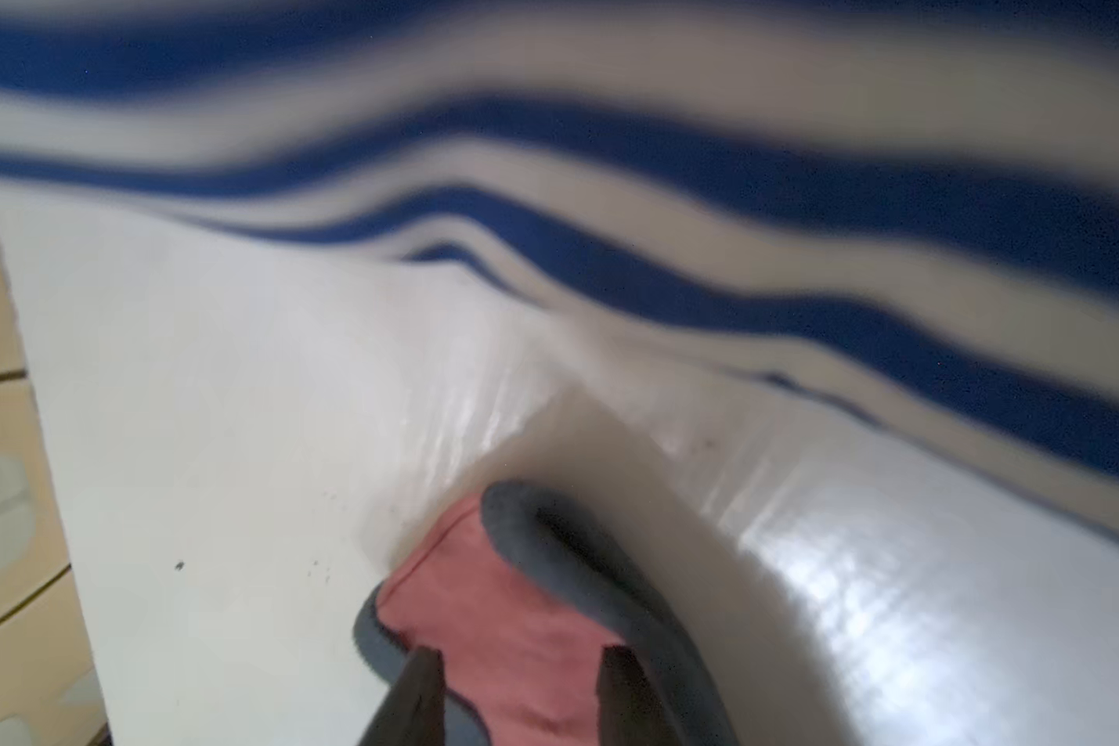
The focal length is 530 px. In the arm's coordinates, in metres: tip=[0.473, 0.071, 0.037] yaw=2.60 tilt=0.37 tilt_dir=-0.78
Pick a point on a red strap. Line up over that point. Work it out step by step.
Red strap: pixel (506, 618)
Going straight down, the gripper lands at: (547, 612)
Gap right in the image ≈ -0.009 m
Gap up in the image ≈ -0.006 m
Image right, in the arm's axes = (cos(yaw), sin(yaw)) = (cos(2.60), sin(2.60)) = (-0.857, 0.516)
Image up, in the arm's axes = (-sin(yaw), cos(yaw)) = (-0.516, -0.857)
Move = gap right × image right + gap up × image up = -0.009 × (-0.857, 0.516) + (-0.006) × (-0.516, -0.857) = (0.011, 0.000) m
Target = tip + move = (0.473, 0.071) + (0.011, 0.000) = (0.484, 0.071) m
Length of the move = √(0.011² + 0.000²) = 0.011 m
Lined up before the move (within 0.02 m)? 0.011 < 0.02, so yes
